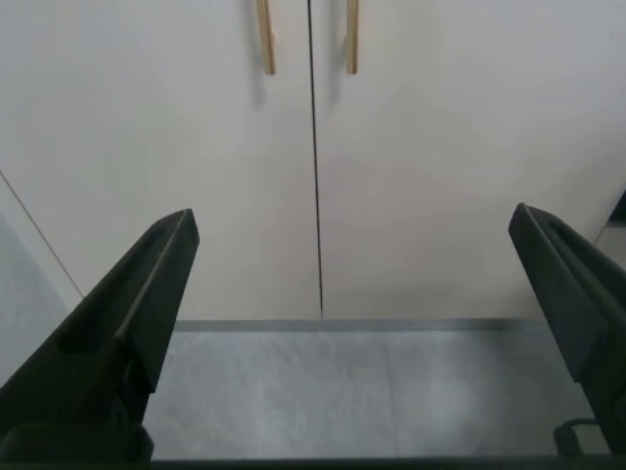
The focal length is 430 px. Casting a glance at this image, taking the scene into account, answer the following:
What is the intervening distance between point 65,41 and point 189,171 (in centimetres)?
16.8

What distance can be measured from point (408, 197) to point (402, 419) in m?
0.377

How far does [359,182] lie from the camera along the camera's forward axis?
0.494 metres

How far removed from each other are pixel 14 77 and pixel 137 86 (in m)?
0.119

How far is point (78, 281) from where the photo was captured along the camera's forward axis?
656 mm

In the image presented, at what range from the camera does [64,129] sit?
0.459 m

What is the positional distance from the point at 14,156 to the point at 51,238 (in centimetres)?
14.4

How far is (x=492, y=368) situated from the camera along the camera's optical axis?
0.722m

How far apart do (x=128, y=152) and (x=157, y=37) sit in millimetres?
141

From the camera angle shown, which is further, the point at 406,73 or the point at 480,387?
the point at 480,387

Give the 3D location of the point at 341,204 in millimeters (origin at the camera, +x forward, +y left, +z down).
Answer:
(517, -34, -37)

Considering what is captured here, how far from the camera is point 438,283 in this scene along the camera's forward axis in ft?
2.030

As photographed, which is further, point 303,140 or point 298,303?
point 298,303

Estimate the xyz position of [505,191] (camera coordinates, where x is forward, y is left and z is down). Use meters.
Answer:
(0.504, -0.231, -0.053)

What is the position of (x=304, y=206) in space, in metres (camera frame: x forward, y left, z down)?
(0.526, 0.011, -0.034)

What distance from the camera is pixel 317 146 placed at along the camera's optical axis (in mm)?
464

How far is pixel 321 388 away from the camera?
2.318 ft

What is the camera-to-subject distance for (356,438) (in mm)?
655

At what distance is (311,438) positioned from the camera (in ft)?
2.159

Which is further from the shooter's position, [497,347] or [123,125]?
[497,347]

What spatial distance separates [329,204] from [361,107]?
0.130 metres
